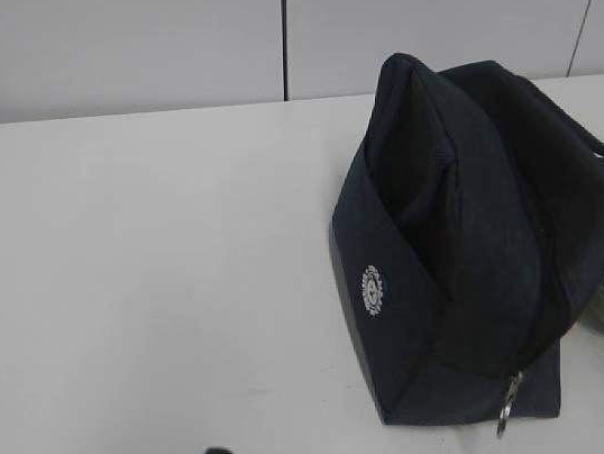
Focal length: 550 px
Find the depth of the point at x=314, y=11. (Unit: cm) 58.7cm.
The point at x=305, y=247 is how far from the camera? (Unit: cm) 46.1cm.
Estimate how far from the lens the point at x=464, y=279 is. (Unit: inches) 11.5in.
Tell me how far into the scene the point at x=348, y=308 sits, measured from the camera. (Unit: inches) 16.7in.
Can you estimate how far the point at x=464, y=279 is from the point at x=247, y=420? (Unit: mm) 168mm.
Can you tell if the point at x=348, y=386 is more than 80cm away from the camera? Nope.
